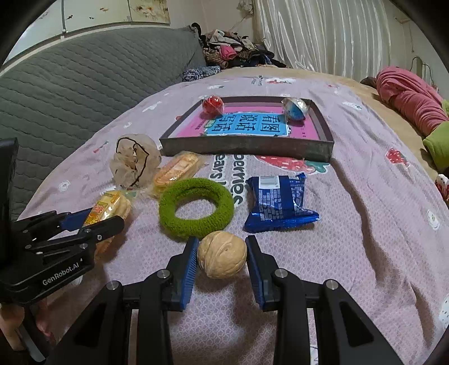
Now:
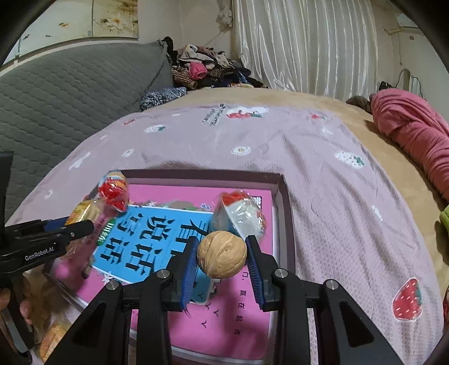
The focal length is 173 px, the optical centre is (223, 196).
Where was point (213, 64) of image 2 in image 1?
[241, 47]
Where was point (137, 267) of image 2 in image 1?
[243, 129]
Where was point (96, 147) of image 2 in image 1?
[165, 99]
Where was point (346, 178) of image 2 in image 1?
[349, 110]
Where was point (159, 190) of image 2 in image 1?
[242, 107]
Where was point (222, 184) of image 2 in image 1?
[280, 104]
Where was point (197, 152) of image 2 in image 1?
[258, 94]
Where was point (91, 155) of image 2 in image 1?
[163, 102]
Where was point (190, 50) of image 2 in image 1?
[218, 35]
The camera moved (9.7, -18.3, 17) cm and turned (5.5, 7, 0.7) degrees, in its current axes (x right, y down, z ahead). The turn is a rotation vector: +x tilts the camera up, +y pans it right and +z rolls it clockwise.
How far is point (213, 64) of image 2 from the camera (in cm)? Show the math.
Match in image 1: (241, 47)
Lens distortion: too large to triangulate
Depth: about 133.1 cm
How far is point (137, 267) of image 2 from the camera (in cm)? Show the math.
Match in image 1: (243, 129)
Lens distortion: too large to triangulate
Depth: about 16.7 cm
